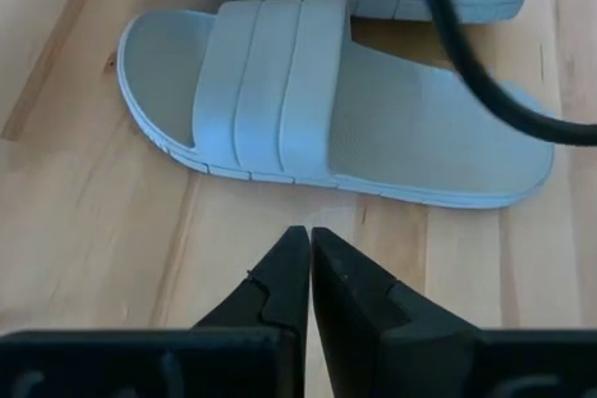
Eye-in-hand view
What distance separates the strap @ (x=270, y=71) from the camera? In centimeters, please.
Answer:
21.2 cm
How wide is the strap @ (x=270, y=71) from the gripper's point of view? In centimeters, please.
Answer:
7.1 cm
